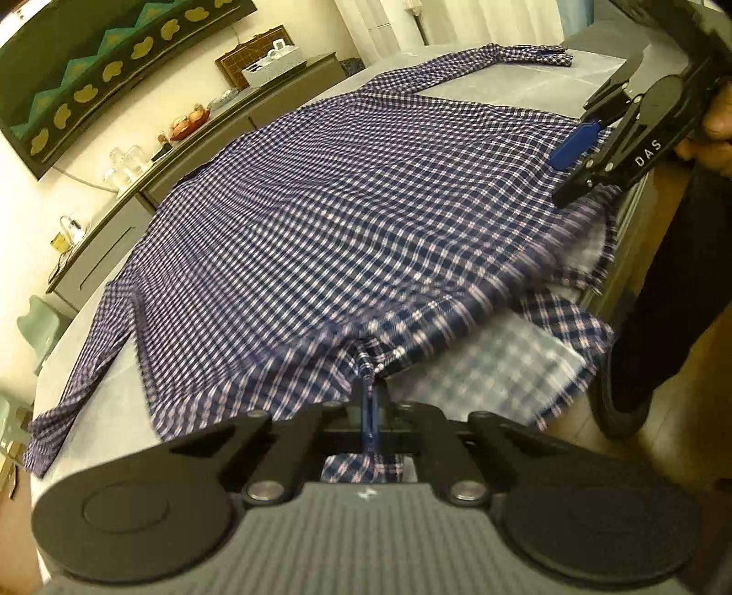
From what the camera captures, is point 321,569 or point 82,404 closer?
point 321,569

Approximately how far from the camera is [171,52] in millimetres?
1153

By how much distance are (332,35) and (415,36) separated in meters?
0.535

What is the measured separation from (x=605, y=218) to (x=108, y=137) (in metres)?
1.965

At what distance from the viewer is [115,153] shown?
127.3 cm

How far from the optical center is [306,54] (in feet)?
5.351

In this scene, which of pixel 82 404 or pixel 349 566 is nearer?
pixel 349 566

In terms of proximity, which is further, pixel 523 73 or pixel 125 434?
pixel 523 73

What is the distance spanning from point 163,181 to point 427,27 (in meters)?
1.604

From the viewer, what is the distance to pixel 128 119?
4.090 ft

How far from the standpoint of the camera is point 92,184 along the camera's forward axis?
1271mm

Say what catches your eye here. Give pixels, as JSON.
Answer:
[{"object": "floor", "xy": [576, 425]}]

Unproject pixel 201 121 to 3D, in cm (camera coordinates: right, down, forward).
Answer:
(-79.0, -90.2, 135.1)

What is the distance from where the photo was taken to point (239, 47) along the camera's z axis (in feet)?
4.508

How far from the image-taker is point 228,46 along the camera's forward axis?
1.363m

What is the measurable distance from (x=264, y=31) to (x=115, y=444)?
2072mm

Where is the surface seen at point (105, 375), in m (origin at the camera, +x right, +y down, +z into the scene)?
(-0.374, 0.098, 0.385)

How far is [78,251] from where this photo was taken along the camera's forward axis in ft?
3.788
